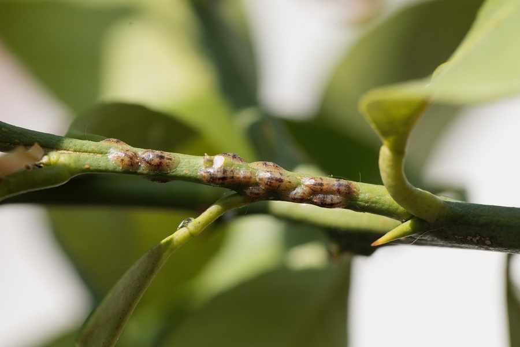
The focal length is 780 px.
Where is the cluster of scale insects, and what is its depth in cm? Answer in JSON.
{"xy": [242, 177], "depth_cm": 5.3}
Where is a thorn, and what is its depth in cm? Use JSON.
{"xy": [399, 232], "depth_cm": 5.3}
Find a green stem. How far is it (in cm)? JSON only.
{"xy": [406, 189], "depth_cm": 5.0}
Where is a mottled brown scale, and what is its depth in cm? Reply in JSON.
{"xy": [329, 185], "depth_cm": 5.4}
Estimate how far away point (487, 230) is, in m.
0.055
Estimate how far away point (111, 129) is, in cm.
7.1
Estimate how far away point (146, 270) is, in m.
0.052
